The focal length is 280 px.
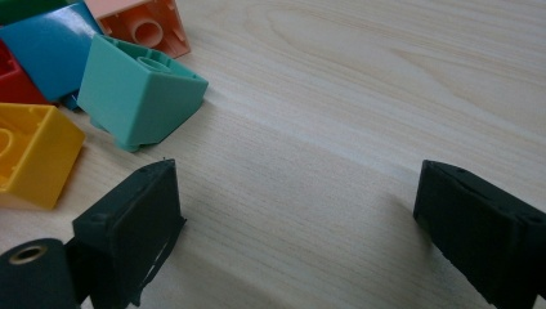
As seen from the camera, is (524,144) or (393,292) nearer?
(393,292)

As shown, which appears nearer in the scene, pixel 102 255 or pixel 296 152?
pixel 102 255

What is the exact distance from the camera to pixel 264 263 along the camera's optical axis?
0.093 metres

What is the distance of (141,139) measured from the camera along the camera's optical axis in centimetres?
10.5

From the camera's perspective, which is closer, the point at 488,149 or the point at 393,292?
the point at 393,292

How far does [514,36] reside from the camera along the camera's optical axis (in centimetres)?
14.6

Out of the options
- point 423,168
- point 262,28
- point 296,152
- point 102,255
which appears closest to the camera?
point 102,255

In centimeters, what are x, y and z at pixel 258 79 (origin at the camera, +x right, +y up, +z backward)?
(-0.7, 3.5, -13.2)

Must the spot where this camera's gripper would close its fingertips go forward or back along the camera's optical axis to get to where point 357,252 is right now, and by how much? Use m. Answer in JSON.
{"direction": "back", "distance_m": 0.018}

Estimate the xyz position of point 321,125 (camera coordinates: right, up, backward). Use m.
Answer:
(0.021, 0.012, -0.120)

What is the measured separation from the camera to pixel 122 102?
0.322 feet

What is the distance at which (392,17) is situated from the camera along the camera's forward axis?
0.154 m

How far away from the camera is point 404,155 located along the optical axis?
0.113m

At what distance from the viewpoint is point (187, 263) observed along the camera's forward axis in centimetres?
9.3

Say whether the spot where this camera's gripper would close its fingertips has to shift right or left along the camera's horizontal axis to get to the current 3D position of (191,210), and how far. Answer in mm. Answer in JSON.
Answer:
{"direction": "left", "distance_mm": 38}

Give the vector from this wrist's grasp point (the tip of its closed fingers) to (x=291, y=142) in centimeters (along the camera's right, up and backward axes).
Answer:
(-0.1, 1.1, -0.3)

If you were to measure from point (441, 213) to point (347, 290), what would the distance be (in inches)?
1.49

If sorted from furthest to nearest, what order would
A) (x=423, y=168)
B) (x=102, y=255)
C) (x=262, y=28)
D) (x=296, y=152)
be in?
(x=262, y=28) → (x=296, y=152) → (x=423, y=168) → (x=102, y=255)

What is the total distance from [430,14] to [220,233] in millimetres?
161

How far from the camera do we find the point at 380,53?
0.141 meters

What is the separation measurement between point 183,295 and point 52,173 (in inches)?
2.45

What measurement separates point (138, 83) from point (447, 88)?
132 millimetres

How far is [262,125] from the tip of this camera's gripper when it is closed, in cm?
2.4

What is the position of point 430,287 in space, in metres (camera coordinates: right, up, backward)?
(0.051, -0.043, -0.090)

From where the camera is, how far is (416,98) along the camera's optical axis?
0.416ft

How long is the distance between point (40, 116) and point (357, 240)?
11.7 centimetres

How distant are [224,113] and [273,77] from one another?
0.030 metres
